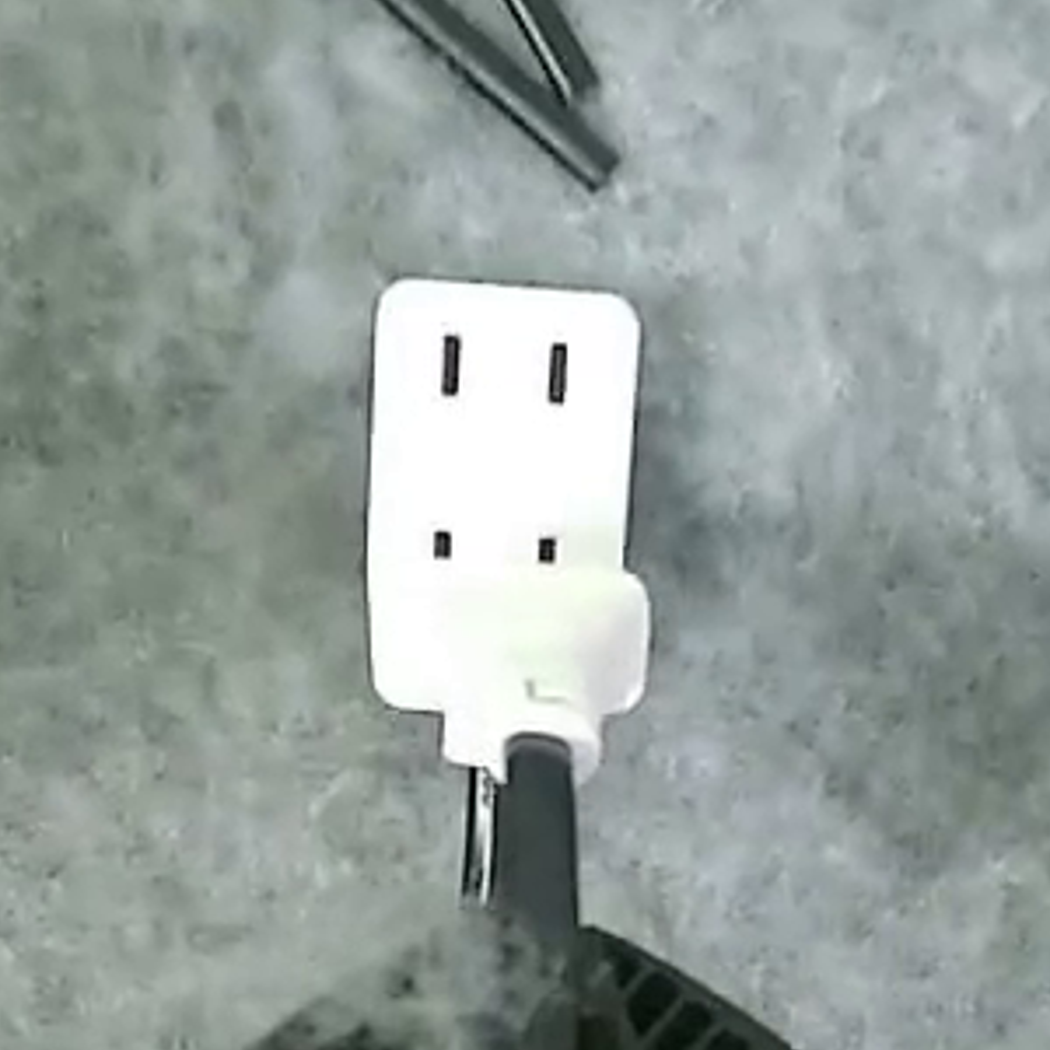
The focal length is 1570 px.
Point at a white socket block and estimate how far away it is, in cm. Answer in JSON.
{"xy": [509, 502], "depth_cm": 18.1}
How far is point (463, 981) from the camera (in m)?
0.11
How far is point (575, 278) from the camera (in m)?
0.20
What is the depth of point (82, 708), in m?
0.20
